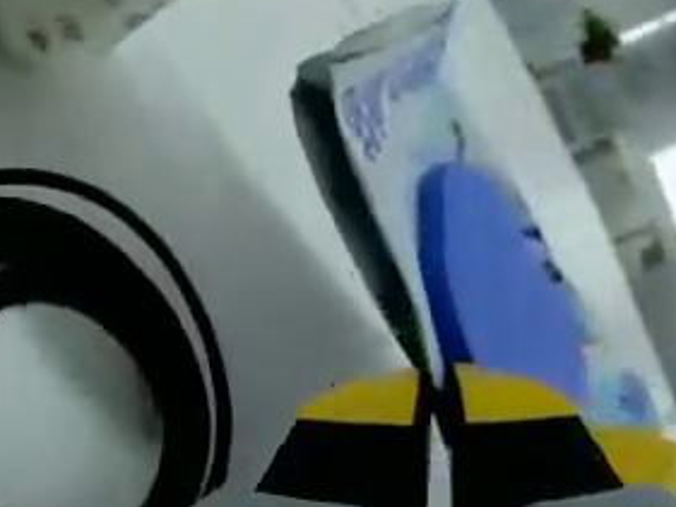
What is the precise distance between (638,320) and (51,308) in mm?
1207

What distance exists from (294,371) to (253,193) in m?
0.075

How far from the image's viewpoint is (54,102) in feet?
0.480

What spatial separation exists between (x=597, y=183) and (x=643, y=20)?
2.864 meters

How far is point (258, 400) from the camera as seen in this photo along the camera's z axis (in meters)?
0.183

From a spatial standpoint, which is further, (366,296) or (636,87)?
(636,87)

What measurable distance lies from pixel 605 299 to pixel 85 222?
2.681 ft

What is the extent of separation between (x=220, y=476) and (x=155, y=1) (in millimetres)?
138

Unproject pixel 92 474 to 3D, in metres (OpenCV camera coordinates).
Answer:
(-0.072, 0.066, 0.125)

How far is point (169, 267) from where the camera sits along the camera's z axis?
0.149 m

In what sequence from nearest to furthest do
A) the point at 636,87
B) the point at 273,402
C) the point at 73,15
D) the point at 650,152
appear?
the point at 73,15, the point at 273,402, the point at 650,152, the point at 636,87

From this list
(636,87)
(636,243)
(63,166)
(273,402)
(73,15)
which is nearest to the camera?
(73,15)

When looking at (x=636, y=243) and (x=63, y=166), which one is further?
(x=636, y=243)

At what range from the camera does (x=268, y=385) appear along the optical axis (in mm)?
190

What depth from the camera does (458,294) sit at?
0.129 meters

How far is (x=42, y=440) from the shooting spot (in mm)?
117

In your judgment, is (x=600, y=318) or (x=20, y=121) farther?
(x=600, y=318)

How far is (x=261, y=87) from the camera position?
0.237 m

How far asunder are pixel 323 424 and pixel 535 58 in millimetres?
3229

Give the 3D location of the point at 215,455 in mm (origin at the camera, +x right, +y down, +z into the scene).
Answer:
(-39, 63, 146)

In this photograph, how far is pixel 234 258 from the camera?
0.196 m

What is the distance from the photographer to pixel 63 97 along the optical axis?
0.150 meters

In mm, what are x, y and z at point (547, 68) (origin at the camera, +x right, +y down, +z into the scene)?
(1299, -1136, 2838)
